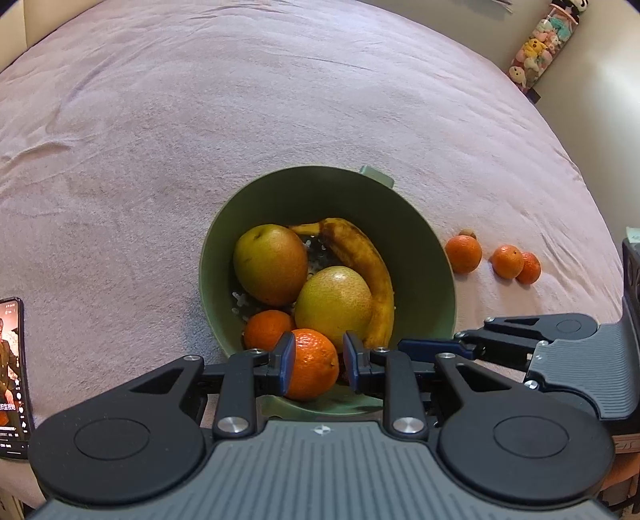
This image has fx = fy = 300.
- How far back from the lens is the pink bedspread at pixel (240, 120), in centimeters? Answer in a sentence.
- The distance between the lens and the pink bedspread at pixel (240, 120) is 35.9 centimeters.
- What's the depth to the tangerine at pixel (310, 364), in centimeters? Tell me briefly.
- The depth of the tangerine at pixel (310, 364) is 17.0 centimeters.
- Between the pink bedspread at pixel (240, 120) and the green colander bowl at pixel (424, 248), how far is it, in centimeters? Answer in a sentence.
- The distance separating the green colander bowl at pixel (424, 248) and the pink bedspread at pixel (240, 120) is roughly 29.0 centimeters.
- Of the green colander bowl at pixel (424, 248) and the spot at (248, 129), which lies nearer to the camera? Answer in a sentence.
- Of the spot at (248, 129) and the green colander bowl at pixel (424, 248), the one nearer the lens is the green colander bowl at pixel (424, 248).
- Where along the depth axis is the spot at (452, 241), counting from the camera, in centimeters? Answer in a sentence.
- In this image, the depth of the spot at (452, 241) is roughly 33.2 centimeters.
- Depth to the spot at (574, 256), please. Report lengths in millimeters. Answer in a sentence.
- In this image, the depth of the spot at (574, 256) is roughly 463 millimeters.
